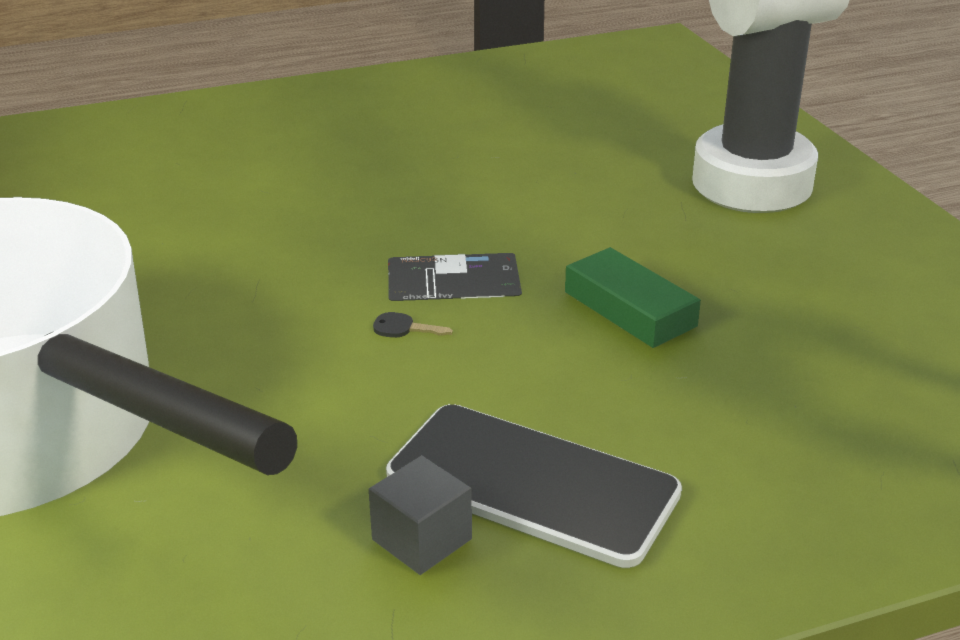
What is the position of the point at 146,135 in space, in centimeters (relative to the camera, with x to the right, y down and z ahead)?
(-27.0, -14.9, 100.5)

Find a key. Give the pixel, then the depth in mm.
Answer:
(404,326), 766 mm

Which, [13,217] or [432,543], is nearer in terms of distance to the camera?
[432,543]

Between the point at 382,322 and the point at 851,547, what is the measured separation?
1.030 ft

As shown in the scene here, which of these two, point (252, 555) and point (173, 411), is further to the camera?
point (252, 555)

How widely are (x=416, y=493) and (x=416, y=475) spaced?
0.013 metres

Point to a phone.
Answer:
(548, 484)

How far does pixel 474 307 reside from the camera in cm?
78.9

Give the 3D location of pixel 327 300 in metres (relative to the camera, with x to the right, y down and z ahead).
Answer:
(-0.098, -0.013, 0.797)

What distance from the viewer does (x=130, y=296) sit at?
0.650 m

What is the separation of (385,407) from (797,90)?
1.249ft

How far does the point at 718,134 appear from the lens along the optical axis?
92.1 cm

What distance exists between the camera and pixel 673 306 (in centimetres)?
74.9

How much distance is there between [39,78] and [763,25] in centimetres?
285.1

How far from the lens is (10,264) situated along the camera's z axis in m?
0.732

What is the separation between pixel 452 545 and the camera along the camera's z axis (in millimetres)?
602

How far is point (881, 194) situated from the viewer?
0.915 metres

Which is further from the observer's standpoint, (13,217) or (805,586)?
(13,217)

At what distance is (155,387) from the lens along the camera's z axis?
0.533 m
